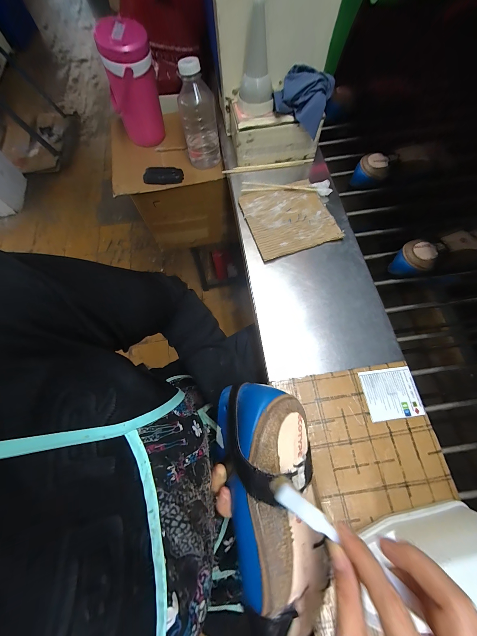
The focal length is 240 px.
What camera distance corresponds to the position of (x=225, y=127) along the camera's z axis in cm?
62.3

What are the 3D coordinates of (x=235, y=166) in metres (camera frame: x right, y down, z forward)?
(-0.007, -0.376, 0.598)

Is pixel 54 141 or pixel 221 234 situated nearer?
pixel 221 234

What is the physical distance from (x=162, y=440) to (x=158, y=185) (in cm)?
71.0

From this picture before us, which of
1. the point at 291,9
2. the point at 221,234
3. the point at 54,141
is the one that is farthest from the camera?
the point at 54,141

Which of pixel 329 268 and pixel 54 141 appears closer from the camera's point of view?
pixel 329 268

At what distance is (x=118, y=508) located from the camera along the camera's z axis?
0.148m

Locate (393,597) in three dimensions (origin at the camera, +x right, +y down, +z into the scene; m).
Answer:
(0.090, 0.163, 0.139)

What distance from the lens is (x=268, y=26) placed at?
1.506 ft

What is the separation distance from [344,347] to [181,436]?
0.320 metres

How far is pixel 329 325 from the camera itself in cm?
43.6

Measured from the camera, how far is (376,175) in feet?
1.884

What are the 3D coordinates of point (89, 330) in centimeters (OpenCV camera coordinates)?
(-10.5, 0.9, 16.9)

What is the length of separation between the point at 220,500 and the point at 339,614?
0.379 feet

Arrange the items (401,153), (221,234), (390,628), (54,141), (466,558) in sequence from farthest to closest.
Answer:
(54,141)
(221,234)
(401,153)
(466,558)
(390,628)

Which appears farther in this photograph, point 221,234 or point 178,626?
point 221,234

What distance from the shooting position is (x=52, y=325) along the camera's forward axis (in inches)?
5.78

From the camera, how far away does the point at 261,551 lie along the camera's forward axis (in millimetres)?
196

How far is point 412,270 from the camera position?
49.0cm

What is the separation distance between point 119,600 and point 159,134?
3.479 feet

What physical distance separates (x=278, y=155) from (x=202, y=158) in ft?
0.879

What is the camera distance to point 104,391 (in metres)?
0.170

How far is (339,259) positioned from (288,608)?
0.485 m
